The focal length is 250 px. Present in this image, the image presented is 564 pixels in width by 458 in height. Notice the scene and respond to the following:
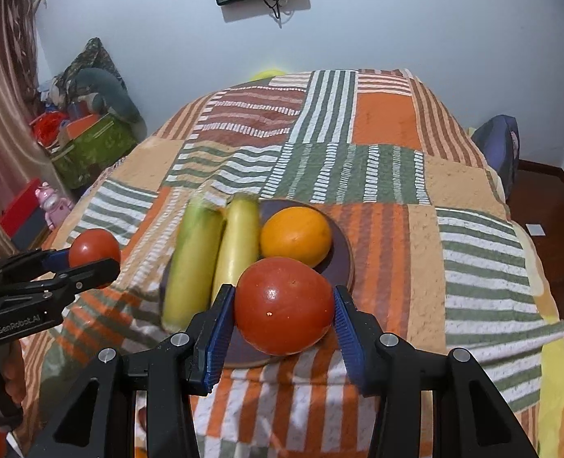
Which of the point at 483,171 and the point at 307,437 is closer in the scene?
the point at 307,437

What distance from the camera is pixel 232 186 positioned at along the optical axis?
355 millimetres

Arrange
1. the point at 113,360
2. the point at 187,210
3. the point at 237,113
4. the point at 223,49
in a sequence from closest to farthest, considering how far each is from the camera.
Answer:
the point at 113,360 < the point at 187,210 < the point at 237,113 < the point at 223,49

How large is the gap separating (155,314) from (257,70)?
124.2cm

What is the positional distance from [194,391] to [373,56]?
1.319 meters

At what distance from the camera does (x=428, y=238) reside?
0.227 meters

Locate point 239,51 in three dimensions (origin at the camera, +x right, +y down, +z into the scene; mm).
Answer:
(-209, -888, 1020)

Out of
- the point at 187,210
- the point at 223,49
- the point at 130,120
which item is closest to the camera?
the point at 187,210

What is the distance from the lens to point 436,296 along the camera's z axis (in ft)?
0.605

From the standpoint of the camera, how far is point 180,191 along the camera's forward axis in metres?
0.381

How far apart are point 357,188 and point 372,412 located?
264 mm

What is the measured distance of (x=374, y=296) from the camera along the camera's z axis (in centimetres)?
19.9

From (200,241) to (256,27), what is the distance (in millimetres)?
1212

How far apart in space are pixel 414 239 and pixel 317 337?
7.23 inches

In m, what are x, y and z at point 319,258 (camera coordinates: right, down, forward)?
(0.032, 0.025, 0.213)

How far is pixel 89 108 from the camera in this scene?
1.051 meters

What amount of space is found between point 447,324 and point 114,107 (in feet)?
5.688

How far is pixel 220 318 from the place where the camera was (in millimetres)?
88

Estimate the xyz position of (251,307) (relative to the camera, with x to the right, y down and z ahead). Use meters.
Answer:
(-0.012, 0.031, 0.095)

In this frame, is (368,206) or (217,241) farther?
(368,206)

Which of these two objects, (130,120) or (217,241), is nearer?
(217,241)

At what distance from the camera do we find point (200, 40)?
978 millimetres

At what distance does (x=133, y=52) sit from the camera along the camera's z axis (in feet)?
3.309
